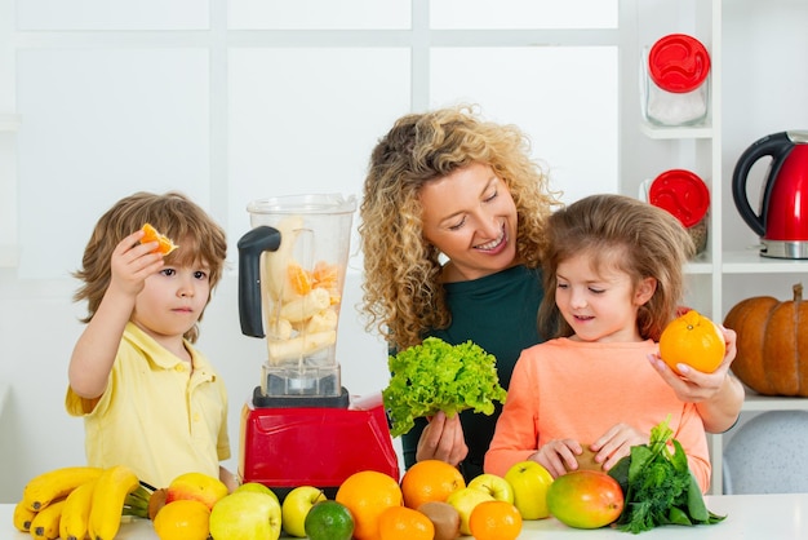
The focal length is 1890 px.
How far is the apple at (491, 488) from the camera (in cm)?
233.3
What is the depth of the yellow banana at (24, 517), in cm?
232.0
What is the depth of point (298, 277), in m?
2.416
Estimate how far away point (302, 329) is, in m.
2.416
